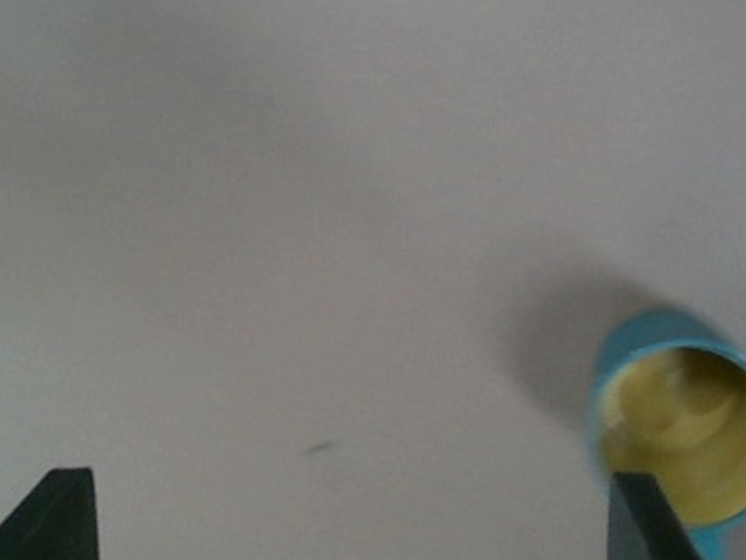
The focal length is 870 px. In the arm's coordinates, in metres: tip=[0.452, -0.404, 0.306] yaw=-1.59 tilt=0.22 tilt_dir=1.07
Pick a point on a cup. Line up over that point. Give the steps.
Cup: at (693, 419)
Going straight down, the gripper lands at: (501, 310)
Gap right in the image ≈ 0.098 m
Gap up in the image ≈ -0.056 m
Image right, in the arm's axes = (cos(yaw), sin(yaw)) = (cos(-1.59), sin(-1.59)) = (-0.019, -1.000)
Image up, in the arm's axes = (-sin(yaw), cos(yaw)) = (1.000, -0.019)
Move = gap right × image right + gap up × image up = 0.098 × (-0.019, -1.000) + (-0.056) × (1.000, -0.019) = (-0.058, -0.097) m
Target = tip + move = (0.452, -0.404) + (-0.058, -0.097) = (0.394, -0.501) m
Distance to move = √((-0.058)² + (-0.097)²) = 0.113 m
Lined up before the move (within 0.02 m)? 0.113 ≥ 0.02, so no
